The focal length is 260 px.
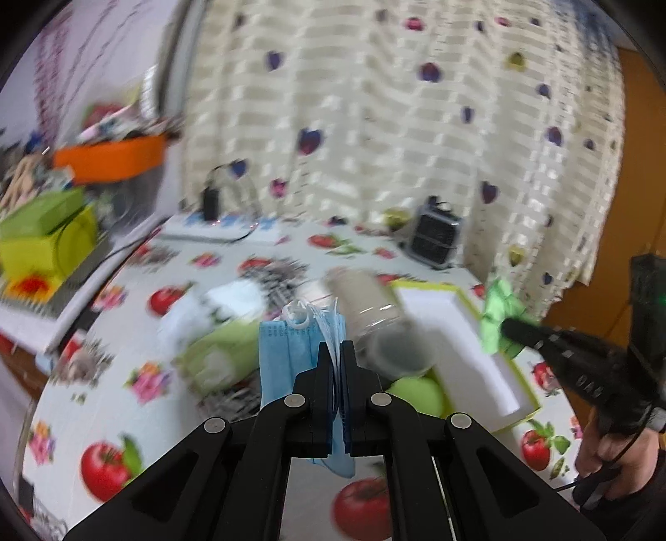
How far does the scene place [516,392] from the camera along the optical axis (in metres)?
0.276

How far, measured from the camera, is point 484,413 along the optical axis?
10.08 inches

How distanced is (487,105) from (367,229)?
0.507 m

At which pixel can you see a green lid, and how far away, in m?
[418,395], 0.205 m

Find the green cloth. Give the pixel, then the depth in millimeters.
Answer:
(498,312), 174 millimeters

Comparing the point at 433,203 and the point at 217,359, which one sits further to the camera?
the point at 433,203

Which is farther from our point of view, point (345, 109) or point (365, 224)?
point (365, 224)

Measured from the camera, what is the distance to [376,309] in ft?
0.966

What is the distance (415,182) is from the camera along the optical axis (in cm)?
60.7

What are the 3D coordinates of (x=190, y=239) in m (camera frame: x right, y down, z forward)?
(-0.291, -0.088, 0.462)

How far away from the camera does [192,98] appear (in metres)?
0.404

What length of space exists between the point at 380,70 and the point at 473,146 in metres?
0.319

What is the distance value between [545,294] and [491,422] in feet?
2.667

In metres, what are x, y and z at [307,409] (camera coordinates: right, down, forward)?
(-0.008, 0.039, 0.072)

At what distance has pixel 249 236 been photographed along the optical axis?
0.493 meters

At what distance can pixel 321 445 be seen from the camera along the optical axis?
0.062m

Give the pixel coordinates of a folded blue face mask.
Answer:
[287,346]

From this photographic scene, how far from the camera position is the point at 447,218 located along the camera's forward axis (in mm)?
515

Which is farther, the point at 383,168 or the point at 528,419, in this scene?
the point at 383,168

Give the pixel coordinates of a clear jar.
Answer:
(375, 316)

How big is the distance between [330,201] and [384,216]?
153mm
